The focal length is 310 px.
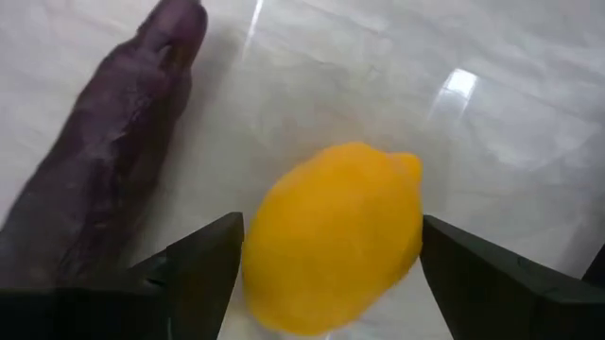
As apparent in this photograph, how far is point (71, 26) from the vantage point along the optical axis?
4.32 inches

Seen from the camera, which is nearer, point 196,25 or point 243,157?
point 196,25

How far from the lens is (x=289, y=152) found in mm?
120

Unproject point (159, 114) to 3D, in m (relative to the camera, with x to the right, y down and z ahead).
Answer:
(-0.045, -0.018, 0.095)

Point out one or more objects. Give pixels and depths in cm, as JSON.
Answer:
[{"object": "yellow lemon", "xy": [332, 236], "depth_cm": 9.2}]

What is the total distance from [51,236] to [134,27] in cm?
7.6

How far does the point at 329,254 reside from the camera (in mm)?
92

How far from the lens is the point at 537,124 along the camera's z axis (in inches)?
4.59

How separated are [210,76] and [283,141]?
3.6cm

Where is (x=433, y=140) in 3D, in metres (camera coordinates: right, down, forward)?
(0.051, -0.012, 0.118)

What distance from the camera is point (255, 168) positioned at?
12.1 cm

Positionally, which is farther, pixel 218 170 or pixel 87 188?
pixel 218 170

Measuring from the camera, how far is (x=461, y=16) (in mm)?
108

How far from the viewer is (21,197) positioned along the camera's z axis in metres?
0.091

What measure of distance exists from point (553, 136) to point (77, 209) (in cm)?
17.1

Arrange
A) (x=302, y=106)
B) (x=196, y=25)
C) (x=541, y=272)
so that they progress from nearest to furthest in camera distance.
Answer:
(x=541, y=272)
(x=196, y=25)
(x=302, y=106)

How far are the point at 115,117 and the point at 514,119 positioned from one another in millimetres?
139

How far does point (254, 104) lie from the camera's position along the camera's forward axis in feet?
0.379
